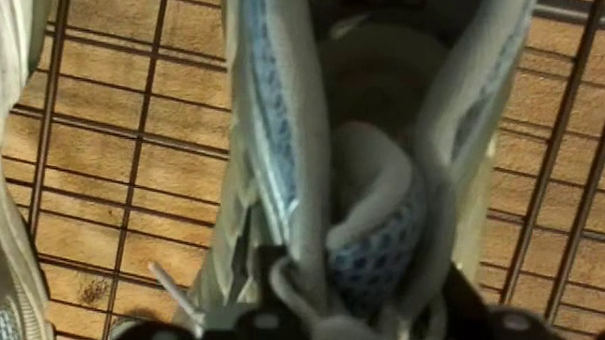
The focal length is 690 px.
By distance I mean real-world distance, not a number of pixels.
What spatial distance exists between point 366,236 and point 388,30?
0.07m

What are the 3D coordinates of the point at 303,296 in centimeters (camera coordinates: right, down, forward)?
(0.0, 2.8, 15.1)

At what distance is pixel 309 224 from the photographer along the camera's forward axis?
155mm

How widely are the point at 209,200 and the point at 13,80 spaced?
13.41 inches

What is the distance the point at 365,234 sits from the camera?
0.15 metres

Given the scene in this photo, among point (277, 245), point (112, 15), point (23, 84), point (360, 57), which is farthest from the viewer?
point (112, 15)

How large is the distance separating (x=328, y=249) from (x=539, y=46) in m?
0.42

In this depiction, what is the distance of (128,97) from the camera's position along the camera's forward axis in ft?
1.83

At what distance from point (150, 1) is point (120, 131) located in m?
0.11

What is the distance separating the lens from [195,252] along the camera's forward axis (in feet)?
1.89

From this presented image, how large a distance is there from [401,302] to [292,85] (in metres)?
0.06

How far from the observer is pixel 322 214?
15.6 cm

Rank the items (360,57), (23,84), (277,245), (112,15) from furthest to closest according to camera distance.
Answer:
(112,15) → (23,84) → (360,57) → (277,245)

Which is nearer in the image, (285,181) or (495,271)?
(285,181)

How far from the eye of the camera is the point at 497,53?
171mm

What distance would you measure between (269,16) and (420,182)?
5.2cm

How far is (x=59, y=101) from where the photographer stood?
0.56m

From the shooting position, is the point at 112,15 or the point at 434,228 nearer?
the point at 434,228

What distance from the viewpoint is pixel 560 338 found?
0.13 m

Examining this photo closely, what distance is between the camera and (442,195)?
164 millimetres

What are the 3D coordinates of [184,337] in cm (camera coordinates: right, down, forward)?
(-2.0, 2.9, 11.7)

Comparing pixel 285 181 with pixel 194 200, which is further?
pixel 194 200

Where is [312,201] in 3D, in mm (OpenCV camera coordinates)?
(2, 7, 156)
